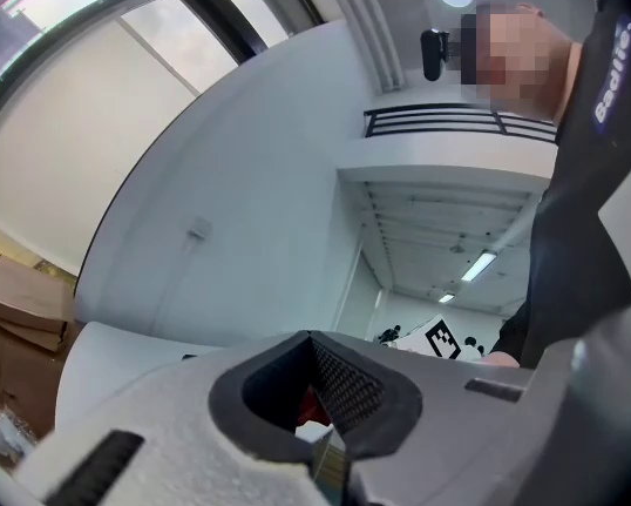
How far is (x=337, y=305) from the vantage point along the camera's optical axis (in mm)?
2078

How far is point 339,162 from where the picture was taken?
1601 mm

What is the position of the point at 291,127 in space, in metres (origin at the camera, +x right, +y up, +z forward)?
(-0.154, 0.834, 1.016)

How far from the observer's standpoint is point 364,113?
2.00 metres

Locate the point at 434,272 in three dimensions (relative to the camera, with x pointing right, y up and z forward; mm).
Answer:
(2460, -426, 3295)

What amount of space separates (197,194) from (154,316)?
556 millimetres

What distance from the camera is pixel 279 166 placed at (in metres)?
1.00

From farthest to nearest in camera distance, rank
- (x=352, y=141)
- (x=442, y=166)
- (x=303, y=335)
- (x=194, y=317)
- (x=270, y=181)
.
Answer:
(x=352, y=141) > (x=442, y=166) > (x=270, y=181) > (x=194, y=317) > (x=303, y=335)

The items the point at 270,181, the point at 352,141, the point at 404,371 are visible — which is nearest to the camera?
the point at 404,371

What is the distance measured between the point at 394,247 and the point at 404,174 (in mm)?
1923

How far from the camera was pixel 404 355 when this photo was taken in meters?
0.08

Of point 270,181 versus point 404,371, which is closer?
point 404,371

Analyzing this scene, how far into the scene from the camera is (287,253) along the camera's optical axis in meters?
1.21

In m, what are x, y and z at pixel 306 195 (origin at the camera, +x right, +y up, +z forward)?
(-0.064, 0.427, 1.271)

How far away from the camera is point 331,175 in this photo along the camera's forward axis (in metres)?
1.51

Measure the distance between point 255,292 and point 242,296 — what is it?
9.1 cm

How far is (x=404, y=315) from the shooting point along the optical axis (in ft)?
15.83

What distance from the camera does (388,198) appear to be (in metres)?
2.08

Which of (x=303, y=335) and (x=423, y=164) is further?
(x=423, y=164)

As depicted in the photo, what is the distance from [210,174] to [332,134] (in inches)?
48.18

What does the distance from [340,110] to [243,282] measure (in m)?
1.82

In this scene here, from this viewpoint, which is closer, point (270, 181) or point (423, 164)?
point (270, 181)

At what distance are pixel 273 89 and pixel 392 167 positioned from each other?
107.8 cm
